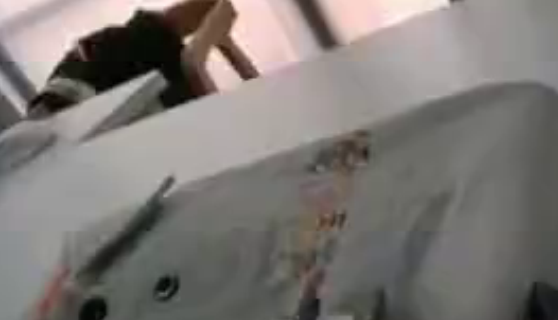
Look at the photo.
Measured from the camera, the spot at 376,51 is 56.8 centimeters away.
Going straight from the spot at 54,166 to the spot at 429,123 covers 61.2 centimeters.
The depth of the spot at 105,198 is 63.1 centimeters.
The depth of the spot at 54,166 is 85.7 centimeters.
